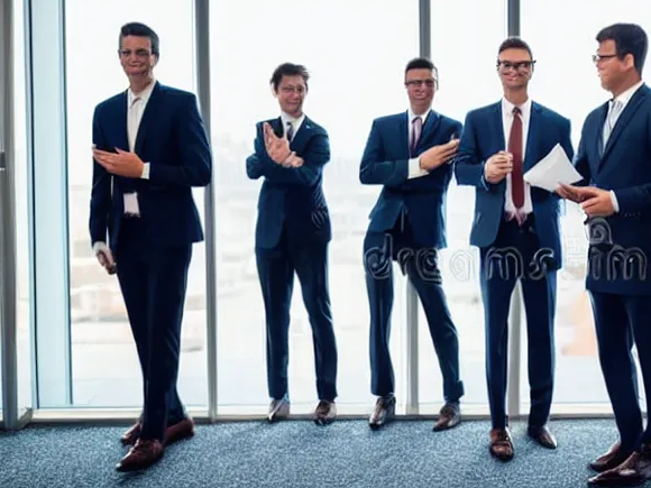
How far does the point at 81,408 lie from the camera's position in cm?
391

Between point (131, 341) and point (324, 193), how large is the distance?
1.36 m

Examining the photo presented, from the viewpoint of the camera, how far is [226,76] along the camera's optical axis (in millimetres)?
3810

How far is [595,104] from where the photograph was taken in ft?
12.6

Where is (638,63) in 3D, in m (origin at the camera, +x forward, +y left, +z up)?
(2.81, -1.20, 0.69)

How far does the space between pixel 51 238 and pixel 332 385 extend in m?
1.71

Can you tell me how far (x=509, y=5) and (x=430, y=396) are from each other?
6.86 feet

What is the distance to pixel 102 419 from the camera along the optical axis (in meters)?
3.74

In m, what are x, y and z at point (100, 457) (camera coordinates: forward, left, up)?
(3.20, 0.99, -0.94)

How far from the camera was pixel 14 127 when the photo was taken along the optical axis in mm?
3628

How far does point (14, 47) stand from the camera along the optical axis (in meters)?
3.61

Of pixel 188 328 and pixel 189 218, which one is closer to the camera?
pixel 189 218

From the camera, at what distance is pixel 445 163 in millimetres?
3393

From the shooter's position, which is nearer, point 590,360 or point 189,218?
point 189,218

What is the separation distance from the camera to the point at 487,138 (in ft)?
10.5

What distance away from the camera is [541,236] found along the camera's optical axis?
308 cm

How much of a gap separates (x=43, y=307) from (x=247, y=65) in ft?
5.57

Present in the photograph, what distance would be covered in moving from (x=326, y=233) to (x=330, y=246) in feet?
1.22

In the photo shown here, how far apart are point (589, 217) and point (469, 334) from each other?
4.18ft

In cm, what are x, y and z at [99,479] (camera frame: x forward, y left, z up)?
(291, 91, -95)

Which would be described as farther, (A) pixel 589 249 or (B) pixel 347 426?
(B) pixel 347 426
